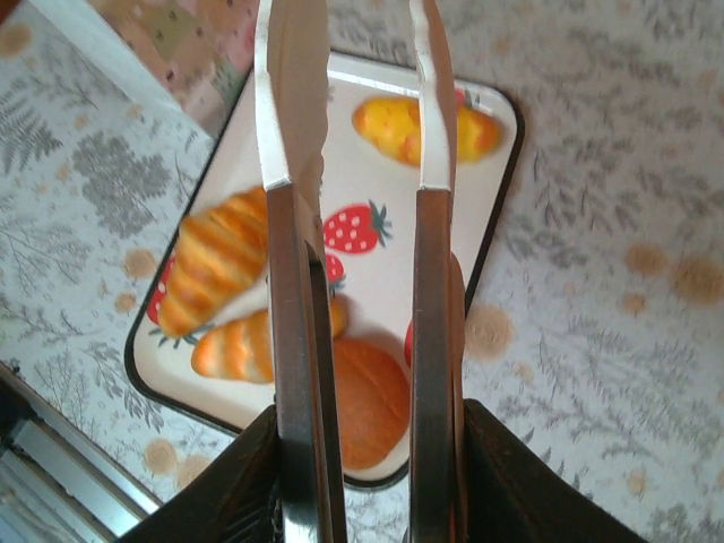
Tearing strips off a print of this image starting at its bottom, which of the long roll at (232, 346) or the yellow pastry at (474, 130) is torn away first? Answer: the long roll
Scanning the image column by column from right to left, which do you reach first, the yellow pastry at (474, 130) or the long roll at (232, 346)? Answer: the yellow pastry
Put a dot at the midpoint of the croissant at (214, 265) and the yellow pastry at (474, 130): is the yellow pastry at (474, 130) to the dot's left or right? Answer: right
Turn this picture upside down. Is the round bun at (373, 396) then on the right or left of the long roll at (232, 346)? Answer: left
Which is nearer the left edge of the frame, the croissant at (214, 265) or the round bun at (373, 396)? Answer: the croissant
